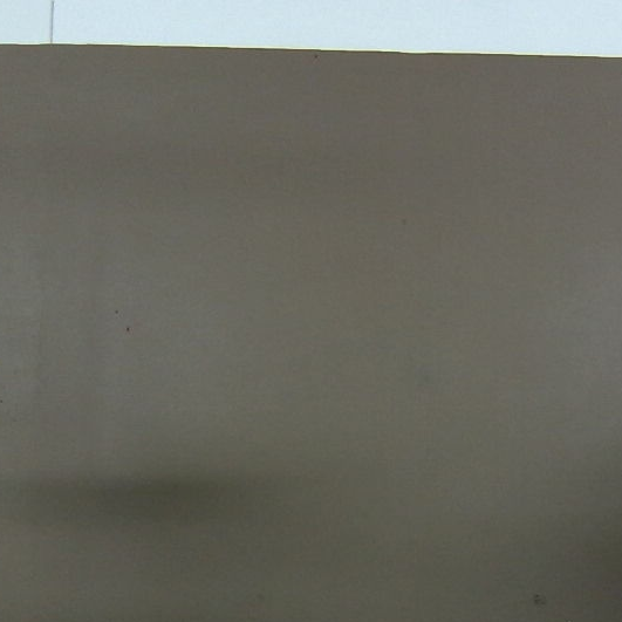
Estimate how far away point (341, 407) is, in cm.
85.1
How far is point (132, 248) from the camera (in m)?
0.873
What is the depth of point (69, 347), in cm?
84.9
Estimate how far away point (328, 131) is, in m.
0.882
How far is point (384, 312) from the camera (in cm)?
86.1
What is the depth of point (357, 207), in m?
0.875
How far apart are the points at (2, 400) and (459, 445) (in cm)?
48.7
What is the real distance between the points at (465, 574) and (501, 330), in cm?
26.3
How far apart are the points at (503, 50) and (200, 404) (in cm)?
51.3
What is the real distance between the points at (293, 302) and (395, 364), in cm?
13.0
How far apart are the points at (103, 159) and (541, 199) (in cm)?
48.4
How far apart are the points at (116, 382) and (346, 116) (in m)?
0.384
